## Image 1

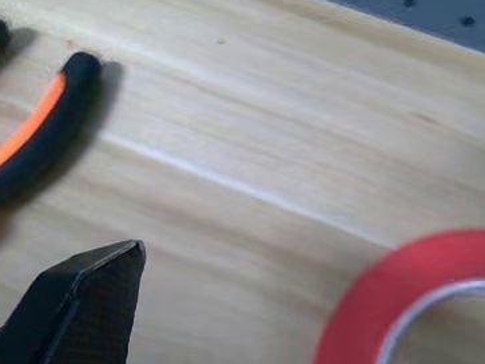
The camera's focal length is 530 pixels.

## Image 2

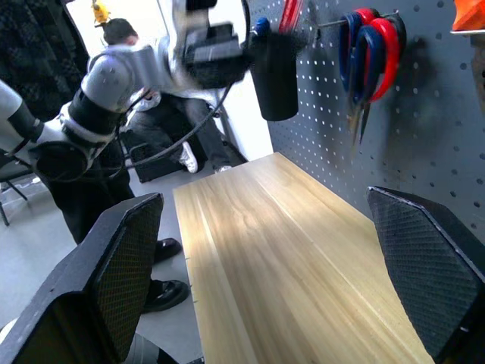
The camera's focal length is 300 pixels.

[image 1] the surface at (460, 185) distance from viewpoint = 18 cm.
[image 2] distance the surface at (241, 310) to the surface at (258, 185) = 33 cm.
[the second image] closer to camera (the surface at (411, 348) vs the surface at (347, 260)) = The surface at (411, 348).
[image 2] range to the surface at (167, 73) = 32 cm.
